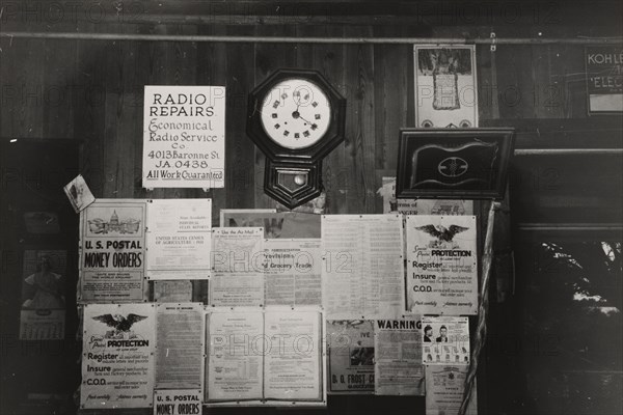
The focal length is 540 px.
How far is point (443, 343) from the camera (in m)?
3.248
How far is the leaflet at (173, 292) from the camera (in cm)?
328.5
